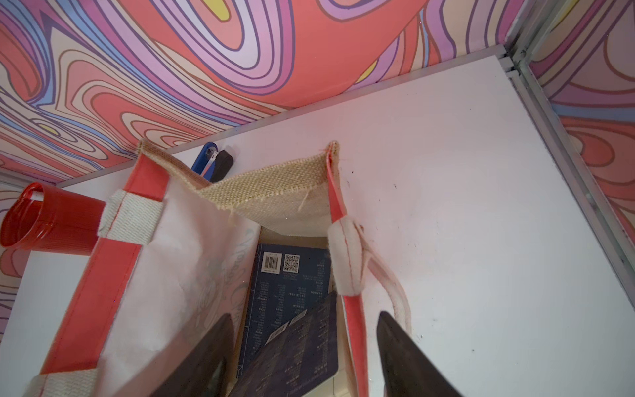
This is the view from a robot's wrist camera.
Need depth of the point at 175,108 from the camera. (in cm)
Around 47.7 cm
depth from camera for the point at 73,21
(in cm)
Around 32.8 cm
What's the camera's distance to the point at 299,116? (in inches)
Around 18.2 in
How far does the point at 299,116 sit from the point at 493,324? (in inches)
Around 17.1 in
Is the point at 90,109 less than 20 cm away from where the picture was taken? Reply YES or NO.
NO
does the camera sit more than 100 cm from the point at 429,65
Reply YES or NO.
NO
